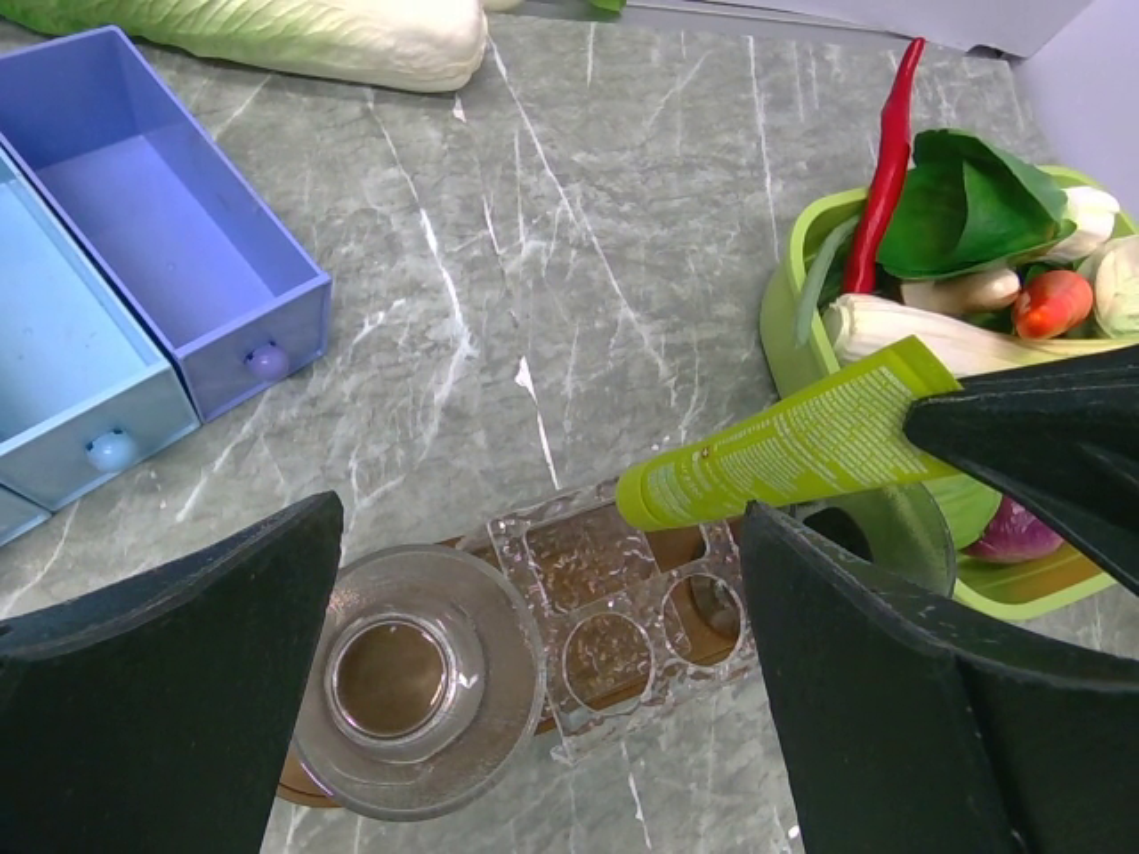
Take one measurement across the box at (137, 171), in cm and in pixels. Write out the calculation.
True span ≈ 18.0 cm
Endpoints: (44, 43), (285, 374)
Span in pixels = √((285 - 44)² + (374 - 43)²) = 409 px
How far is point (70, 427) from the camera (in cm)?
26.9
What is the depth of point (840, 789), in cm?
9.3
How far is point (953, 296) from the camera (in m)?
0.46
